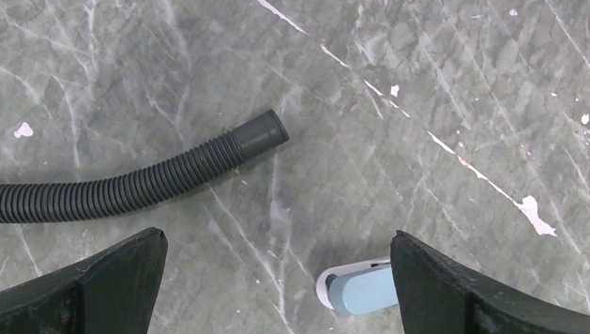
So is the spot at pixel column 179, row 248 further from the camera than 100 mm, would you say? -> yes
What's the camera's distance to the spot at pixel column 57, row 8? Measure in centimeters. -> 29.4 cm
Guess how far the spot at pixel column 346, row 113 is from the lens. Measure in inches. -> 11.4 in
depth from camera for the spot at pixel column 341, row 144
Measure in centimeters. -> 28.6 cm
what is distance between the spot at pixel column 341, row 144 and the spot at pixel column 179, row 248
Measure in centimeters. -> 13.2 cm
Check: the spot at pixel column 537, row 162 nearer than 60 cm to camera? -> yes
